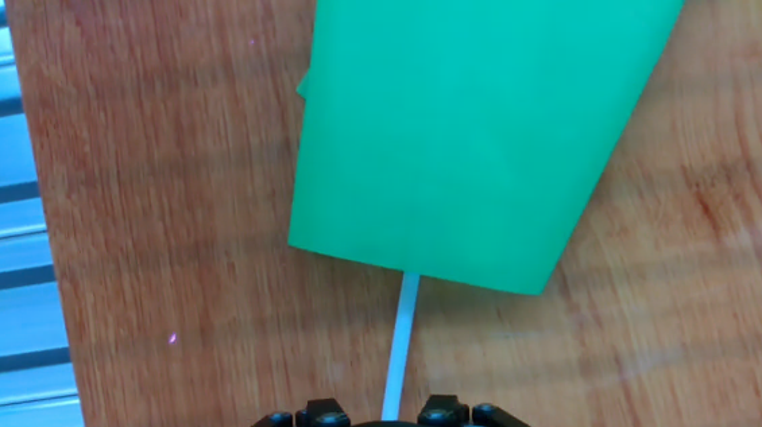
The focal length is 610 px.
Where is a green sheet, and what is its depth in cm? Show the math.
Location: (471, 101)
Opposite edges: (306, 110), (612, 148)
Apparent size = √((612 − 306)² + (148 − 110)²) = 308 px
Physical size ≈ 13.1 cm
Depth = focal length × physical size ÷ apparent size = 610 × 13.1 ÷ 308 = 25.9 cm
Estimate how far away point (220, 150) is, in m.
0.282
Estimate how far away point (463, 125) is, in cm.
25.4
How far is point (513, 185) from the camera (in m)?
0.256
